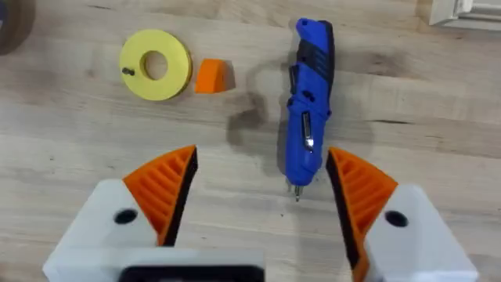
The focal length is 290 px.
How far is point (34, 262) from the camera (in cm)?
43.6
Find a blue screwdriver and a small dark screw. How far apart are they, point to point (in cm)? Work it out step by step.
Blue screwdriver: at (308, 110), depth ≈ 34.6 cm
Small dark screw: at (127, 70), depth ≈ 36.2 cm
Offset in the image plane ≈ 23.1 cm
Depth offset = 36.2 - 34.6 = 1.6 cm
Total distance = sqrt(offset in the image plane^2 + depth offset^2) = sqrt(23.1^2 + 1.6^2) = 23.2 cm
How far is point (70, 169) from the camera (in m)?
0.408
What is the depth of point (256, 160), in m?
0.401
